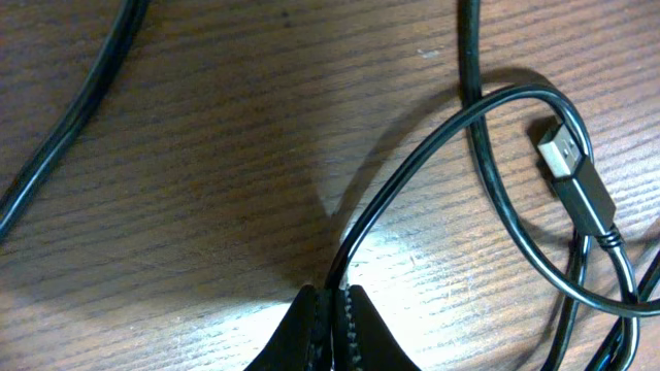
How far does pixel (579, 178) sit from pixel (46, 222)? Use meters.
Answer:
0.145 metres.
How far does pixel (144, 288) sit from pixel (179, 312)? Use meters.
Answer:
0.012 metres.
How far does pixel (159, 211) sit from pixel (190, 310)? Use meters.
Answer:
0.031 metres.
